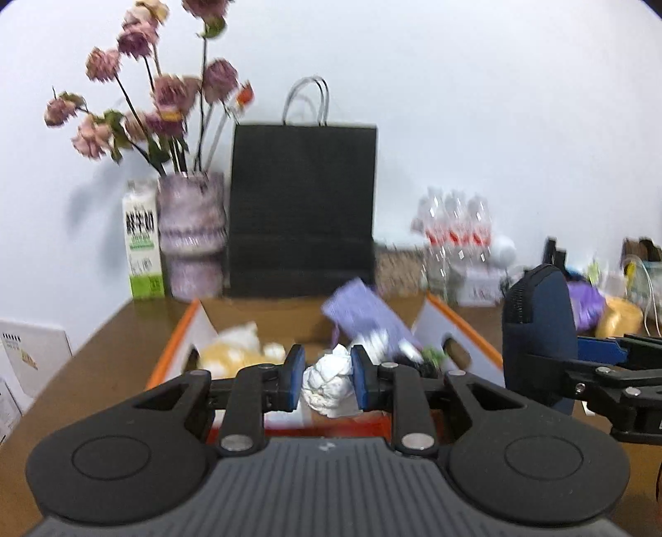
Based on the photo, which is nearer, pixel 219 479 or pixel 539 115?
pixel 219 479

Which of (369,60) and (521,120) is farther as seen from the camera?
(521,120)

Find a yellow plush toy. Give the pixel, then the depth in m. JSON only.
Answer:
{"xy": [232, 351], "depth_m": 0.300}

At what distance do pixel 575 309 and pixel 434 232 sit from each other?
341 millimetres

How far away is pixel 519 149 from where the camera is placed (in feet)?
2.08

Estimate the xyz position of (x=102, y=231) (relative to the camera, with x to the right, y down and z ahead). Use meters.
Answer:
(-0.541, -0.108, 0.591)

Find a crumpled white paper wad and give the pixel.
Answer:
(328, 385)

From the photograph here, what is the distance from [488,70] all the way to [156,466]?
2.834 ft

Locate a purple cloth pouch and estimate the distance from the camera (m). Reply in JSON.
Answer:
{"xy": [364, 310], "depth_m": 0.376}

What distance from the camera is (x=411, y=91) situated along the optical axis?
0.57 m

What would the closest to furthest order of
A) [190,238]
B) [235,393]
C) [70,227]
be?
[235,393] < [190,238] < [70,227]

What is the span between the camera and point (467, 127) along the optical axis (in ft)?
1.99

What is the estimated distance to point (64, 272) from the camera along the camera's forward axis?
0.60m

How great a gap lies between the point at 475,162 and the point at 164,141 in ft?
2.18

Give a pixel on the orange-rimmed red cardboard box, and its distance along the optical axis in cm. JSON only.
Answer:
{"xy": [459, 326], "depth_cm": 35.3}

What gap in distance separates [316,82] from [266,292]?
1.396ft

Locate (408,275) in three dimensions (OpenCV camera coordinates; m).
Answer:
(0.155, -0.002, 0.587)

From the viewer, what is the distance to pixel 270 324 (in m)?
0.42

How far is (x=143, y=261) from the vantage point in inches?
20.87

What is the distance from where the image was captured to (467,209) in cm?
65.4

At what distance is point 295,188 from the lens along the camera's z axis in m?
0.52
